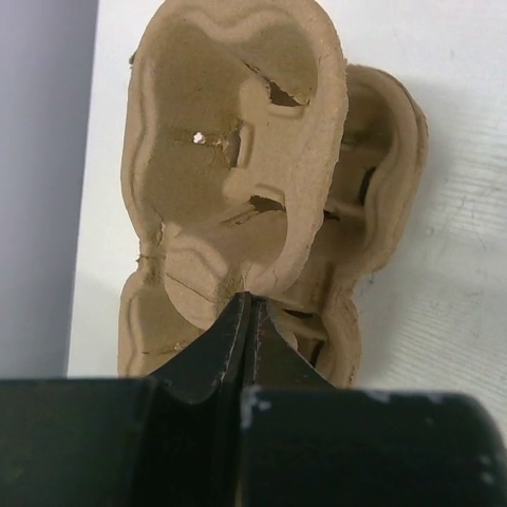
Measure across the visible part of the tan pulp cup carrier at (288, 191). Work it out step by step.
Actual size ≈ 14.6 cm
Opposite edges: (122, 183), (413, 197)
Apparent size = sqrt((413 - 122)^2 + (197 - 183)^2) = 291 px
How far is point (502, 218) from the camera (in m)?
0.22
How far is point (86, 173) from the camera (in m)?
0.40
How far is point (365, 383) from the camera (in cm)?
27.3
